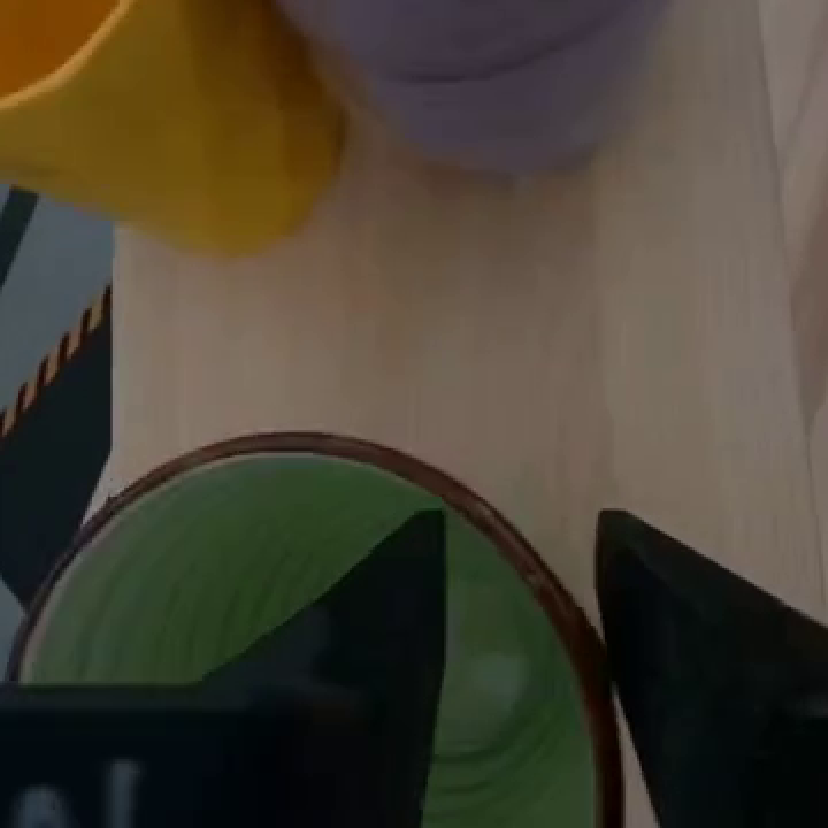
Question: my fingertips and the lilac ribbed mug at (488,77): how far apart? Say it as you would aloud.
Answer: Eight centimetres

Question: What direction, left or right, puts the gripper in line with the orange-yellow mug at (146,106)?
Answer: Left

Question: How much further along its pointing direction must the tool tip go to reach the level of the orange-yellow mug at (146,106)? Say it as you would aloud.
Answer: Five centimetres

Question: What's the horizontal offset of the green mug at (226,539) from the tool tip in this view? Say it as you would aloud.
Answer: Five centimetres to the left

